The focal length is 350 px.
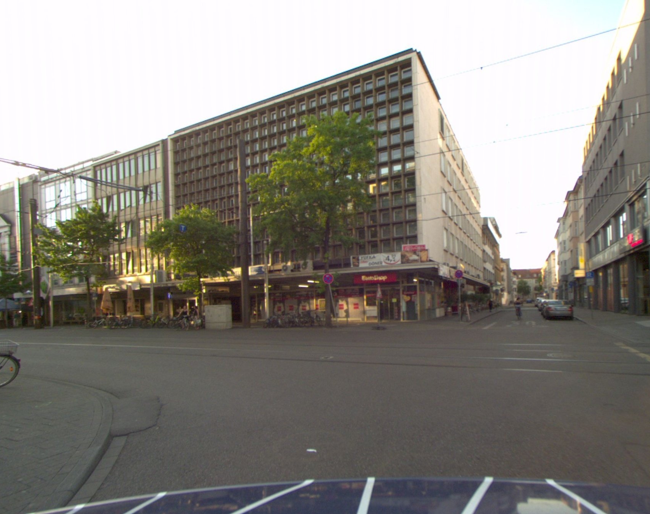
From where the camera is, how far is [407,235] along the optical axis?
23.1 metres

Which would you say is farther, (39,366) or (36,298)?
(36,298)

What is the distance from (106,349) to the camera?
16.8 m

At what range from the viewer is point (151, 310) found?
120ft

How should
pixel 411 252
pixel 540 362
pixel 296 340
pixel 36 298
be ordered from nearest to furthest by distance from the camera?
1. pixel 540 362
2. pixel 296 340
3. pixel 411 252
4. pixel 36 298

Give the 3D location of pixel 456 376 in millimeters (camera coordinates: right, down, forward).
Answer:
(2930, 2616, 7148)

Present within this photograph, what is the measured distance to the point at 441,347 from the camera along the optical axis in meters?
11.8

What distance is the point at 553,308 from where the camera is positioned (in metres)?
22.1

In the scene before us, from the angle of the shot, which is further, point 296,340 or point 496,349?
point 296,340

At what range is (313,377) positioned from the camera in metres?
7.93

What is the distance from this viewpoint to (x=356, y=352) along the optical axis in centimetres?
1160

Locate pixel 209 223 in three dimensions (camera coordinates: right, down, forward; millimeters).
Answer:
(-7615, -2104, 25489)

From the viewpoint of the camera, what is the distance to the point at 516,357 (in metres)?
9.15

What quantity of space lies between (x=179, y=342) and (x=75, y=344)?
598 centimetres

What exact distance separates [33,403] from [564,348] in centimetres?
1359

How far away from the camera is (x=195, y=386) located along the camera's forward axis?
780cm

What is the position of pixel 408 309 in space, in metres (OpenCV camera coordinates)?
(5.86, 3.67, 23.42)

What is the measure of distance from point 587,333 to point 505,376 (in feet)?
34.3

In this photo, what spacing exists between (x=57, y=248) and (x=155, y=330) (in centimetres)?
1326

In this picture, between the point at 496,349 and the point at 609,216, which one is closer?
the point at 496,349

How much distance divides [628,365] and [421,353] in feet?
17.7

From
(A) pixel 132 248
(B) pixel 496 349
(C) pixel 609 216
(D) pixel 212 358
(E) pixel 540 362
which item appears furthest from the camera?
(A) pixel 132 248

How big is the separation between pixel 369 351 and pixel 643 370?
7527 mm
